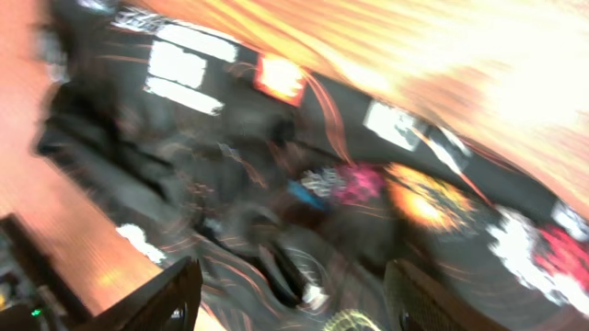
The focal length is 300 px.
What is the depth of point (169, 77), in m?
0.216
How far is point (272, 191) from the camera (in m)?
0.204
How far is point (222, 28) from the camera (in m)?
0.208
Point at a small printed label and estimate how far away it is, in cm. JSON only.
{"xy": [393, 124], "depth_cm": 16.7}
